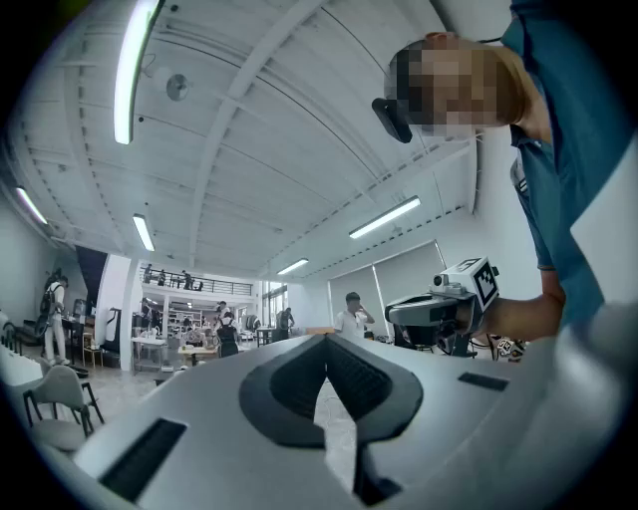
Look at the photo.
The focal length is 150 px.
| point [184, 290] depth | 592.4 cm |
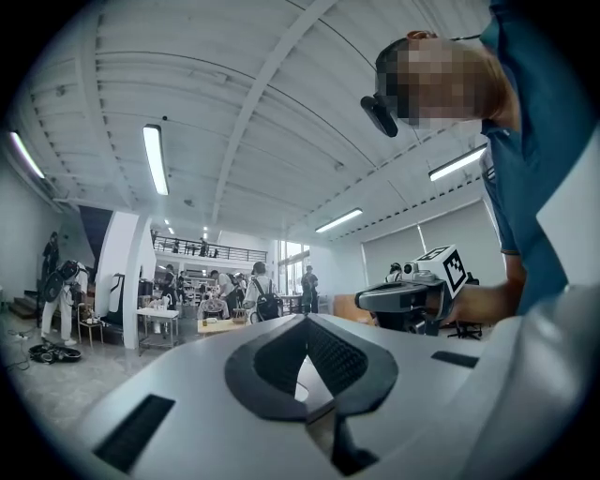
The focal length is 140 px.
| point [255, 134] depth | 129.5 cm |
